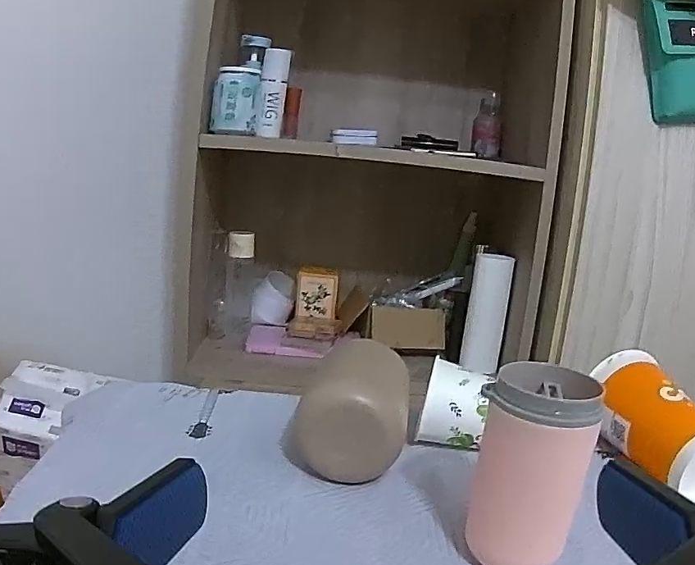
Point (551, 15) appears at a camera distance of 771 millimetres.
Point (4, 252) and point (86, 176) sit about 246 millimetres from each other.
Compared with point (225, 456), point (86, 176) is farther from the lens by 687 millimetres.
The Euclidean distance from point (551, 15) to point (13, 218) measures 1044 millimetres.
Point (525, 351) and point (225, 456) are 537 millimetres apart.
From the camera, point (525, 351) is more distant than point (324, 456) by 446 millimetres.
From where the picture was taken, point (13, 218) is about 1108 millimetres away.
